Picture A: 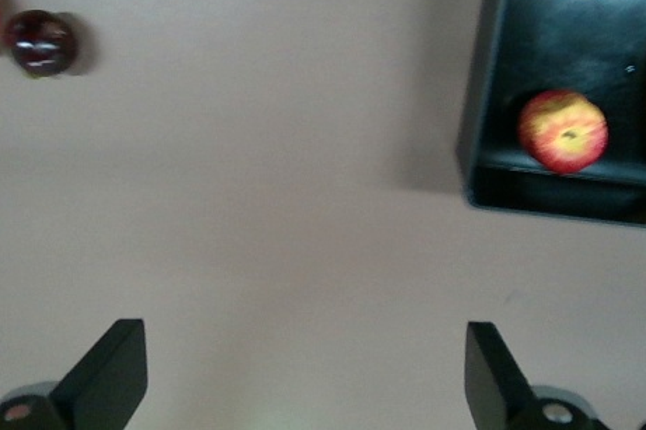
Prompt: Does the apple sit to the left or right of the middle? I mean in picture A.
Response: Right

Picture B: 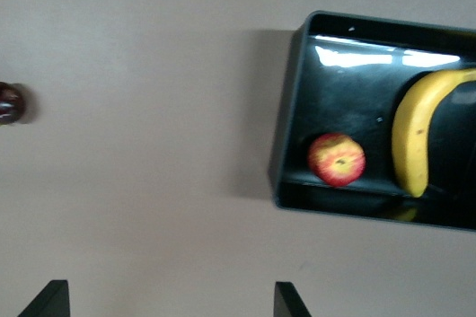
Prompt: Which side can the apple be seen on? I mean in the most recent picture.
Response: Right

